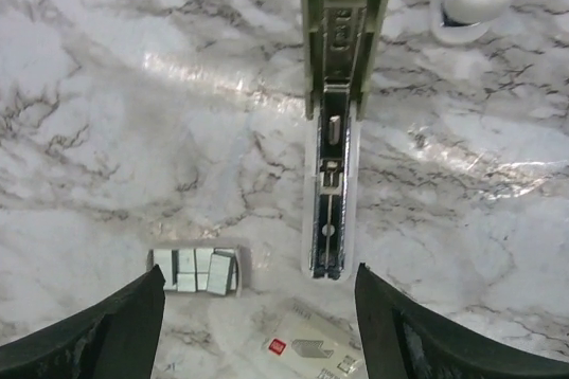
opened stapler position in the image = [335, 128]
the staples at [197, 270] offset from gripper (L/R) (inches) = left by 1.6
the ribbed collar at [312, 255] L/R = no ribbed collar in view
